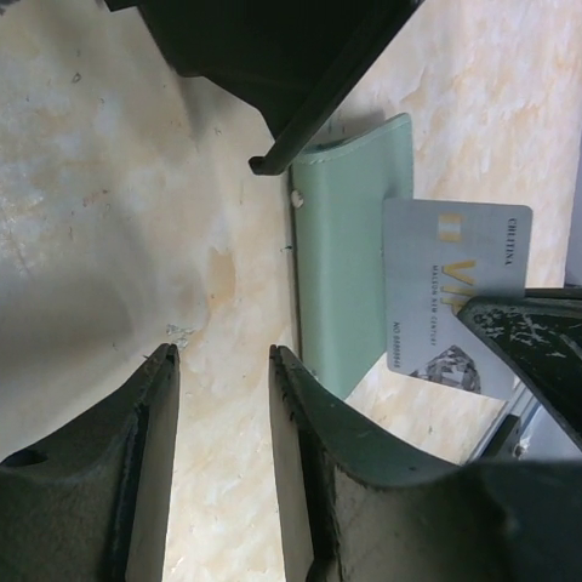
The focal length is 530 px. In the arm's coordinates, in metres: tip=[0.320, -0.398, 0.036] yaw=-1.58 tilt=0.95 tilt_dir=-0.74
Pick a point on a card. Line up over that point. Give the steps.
Card: at (455, 243)
Going straight down, the gripper lands at: (172, 340)
Error right in the picture ≈ 0.105 m
Error up in the picture ≈ 0.026 m
Picture right, in the arm's axes = (cos(yaw), sin(yaw)) = (cos(-1.58), sin(-1.58)) = (-0.009, -1.000)
Picture up, in the arm's axes = (-sin(yaw), cos(yaw)) = (1.000, -0.009)
Move = error right * picture right + error up * picture up = 0.105 * (-0.009, -1.000) + 0.026 * (1.000, -0.009) = (0.025, -0.105) m
Target = tip + move = (0.320, -0.398) + (0.025, -0.105) = (0.345, -0.503) m
Length of the move = sqrt(0.025^2 + (-0.105)^2) = 0.108 m
Lined up before the move (within 0.02 m)? 0.108 >= 0.02, so no
